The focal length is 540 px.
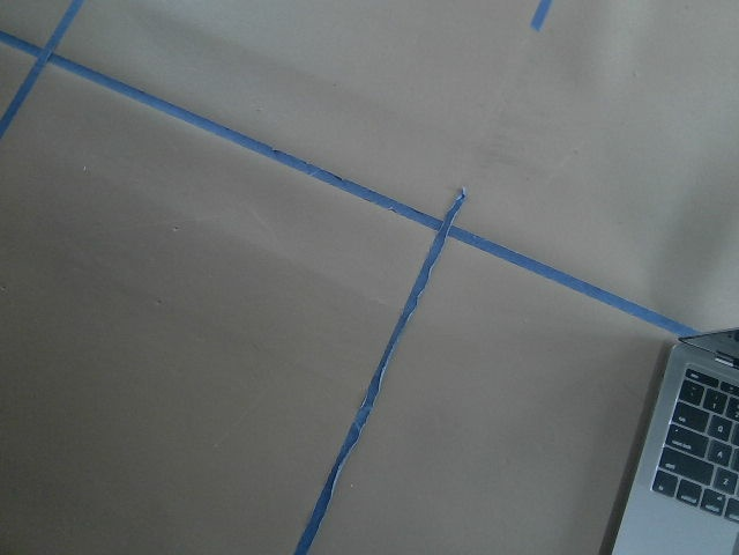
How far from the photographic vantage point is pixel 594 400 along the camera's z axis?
1.418 feet

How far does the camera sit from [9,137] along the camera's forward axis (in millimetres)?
480

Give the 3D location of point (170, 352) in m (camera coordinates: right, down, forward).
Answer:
(-0.165, 0.059, 0.445)

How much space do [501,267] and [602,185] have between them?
0.376 feet

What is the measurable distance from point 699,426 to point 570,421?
0.099 meters

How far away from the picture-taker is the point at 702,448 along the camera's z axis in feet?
1.372

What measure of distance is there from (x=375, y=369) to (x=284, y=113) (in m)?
0.239

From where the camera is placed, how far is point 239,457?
0.429 m

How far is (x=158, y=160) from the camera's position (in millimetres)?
474

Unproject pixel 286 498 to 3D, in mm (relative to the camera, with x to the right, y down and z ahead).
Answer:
(-65, 172, 423)

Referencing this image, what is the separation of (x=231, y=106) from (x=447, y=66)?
19.8cm

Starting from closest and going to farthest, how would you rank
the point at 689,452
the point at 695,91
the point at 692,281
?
the point at 689,452, the point at 692,281, the point at 695,91

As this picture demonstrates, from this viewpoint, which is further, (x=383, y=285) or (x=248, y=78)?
(x=248, y=78)

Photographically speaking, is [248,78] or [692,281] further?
[248,78]

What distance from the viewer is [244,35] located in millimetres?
494

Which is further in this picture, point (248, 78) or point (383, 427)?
point (248, 78)

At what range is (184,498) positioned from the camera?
16.70 inches

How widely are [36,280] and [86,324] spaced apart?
0.060 meters

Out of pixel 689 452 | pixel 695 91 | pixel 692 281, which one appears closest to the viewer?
pixel 689 452

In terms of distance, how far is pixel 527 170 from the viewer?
1.531ft

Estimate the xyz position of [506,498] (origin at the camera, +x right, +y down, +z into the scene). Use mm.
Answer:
(107, 171, 420)

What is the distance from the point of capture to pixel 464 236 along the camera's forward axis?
0.458 metres

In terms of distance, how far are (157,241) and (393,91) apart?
0.245m
